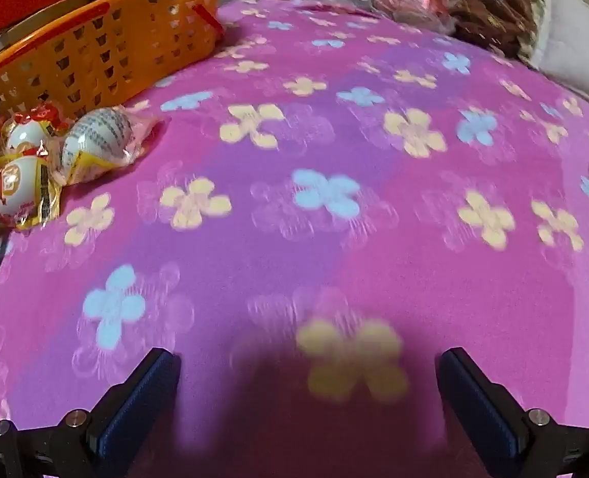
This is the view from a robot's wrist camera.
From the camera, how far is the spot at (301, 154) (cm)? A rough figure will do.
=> 17 centimetres
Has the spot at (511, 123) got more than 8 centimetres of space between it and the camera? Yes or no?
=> yes
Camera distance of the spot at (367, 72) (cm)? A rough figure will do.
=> 23 centimetres
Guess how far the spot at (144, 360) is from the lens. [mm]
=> 94 millimetres
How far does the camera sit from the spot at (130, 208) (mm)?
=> 159 millimetres
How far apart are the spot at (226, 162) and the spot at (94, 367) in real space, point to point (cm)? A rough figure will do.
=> 12 centimetres
